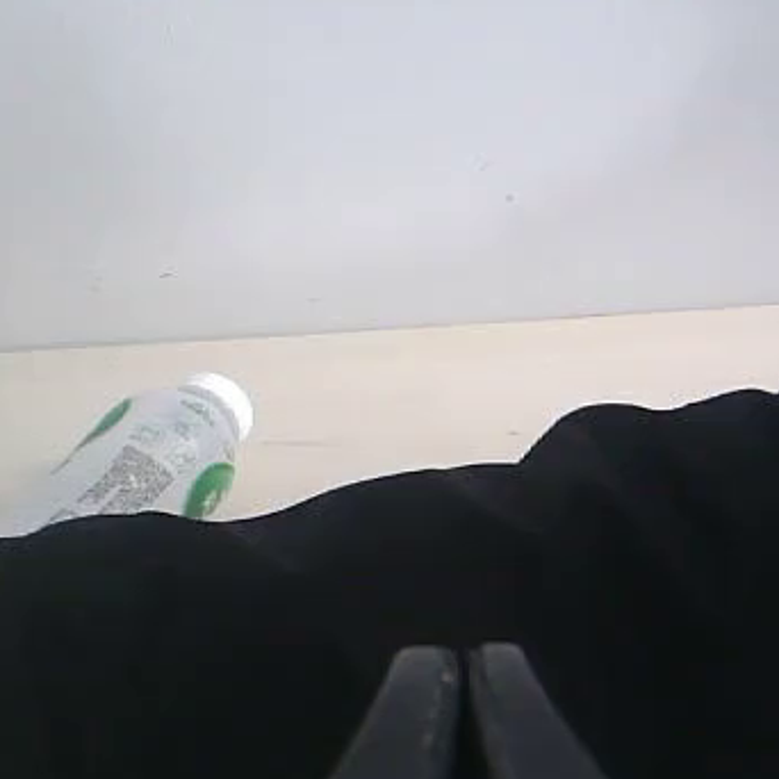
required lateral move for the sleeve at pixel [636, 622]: right
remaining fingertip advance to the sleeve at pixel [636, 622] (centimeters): 13
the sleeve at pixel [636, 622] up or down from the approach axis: down
